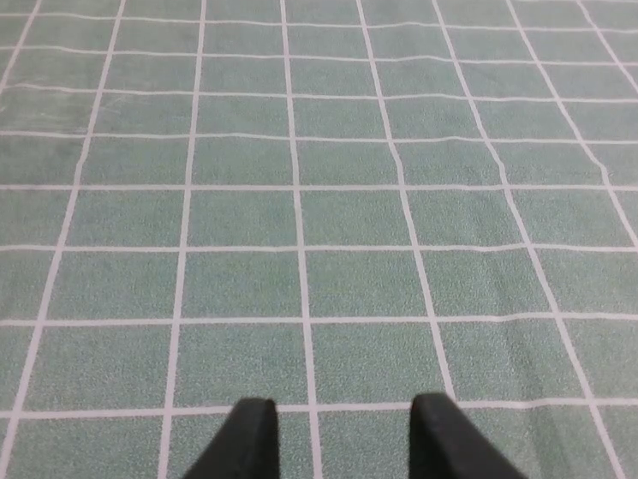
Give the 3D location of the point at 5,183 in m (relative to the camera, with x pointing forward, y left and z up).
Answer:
(0.344, 0.139, 0.025)

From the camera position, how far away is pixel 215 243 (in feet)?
1.062

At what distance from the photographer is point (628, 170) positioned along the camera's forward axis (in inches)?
14.93

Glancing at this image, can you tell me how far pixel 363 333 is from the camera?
29.1cm

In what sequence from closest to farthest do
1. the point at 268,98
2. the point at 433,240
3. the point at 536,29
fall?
the point at 433,240 < the point at 268,98 < the point at 536,29

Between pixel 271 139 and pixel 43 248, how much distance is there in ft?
0.403

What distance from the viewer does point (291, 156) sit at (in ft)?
1.225

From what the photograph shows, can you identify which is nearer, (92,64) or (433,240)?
(433,240)

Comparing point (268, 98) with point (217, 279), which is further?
point (268, 98)

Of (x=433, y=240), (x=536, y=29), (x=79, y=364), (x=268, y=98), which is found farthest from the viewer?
(x=536, y=29)

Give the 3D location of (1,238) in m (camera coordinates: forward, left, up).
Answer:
(0.318, 0.130, 0.000)

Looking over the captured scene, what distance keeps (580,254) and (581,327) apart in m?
0.043

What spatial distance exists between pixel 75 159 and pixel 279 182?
0.313ft

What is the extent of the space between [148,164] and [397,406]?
17.0 centimetres

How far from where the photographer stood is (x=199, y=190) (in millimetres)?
350

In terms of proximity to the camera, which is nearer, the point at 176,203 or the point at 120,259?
the point at 120,259

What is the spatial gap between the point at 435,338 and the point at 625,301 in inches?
3.24

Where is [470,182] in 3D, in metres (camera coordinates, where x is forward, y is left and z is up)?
(0.365, -0.071, 0.027)

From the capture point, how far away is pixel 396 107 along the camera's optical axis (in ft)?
1.346

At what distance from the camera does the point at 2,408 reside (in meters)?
0.258

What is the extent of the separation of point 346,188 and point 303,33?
149 mm

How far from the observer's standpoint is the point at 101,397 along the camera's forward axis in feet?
0.863

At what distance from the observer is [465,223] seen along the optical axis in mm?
343
